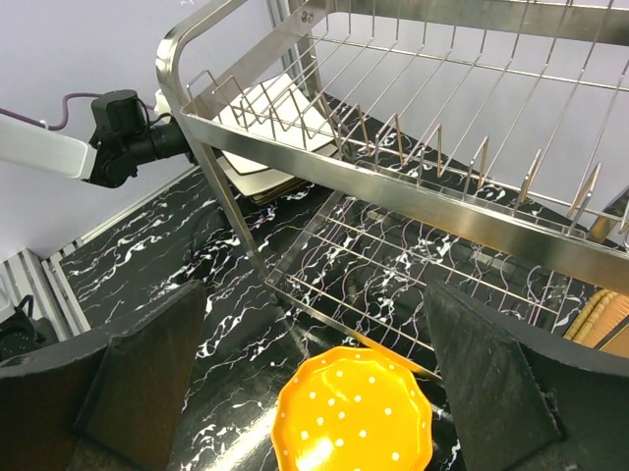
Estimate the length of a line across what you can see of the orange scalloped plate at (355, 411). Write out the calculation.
Actual span: about 19.3 cm
Edge pixels: (278, 409), (430, 409)
Span in pixels = 430 - 278 = 152 px
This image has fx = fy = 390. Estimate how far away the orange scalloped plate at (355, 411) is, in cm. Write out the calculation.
Depth = focal length * actual span / span in pixels = 390 * 19.3 / 152 = 49.5 cm
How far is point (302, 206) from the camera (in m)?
0.74
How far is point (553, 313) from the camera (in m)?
0.54
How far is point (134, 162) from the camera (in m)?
0.63
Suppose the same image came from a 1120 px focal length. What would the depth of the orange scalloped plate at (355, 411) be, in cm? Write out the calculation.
Depth = focal length * actual span / span in pixels = 1120 * 19.3 / 152 = 142.2 cm
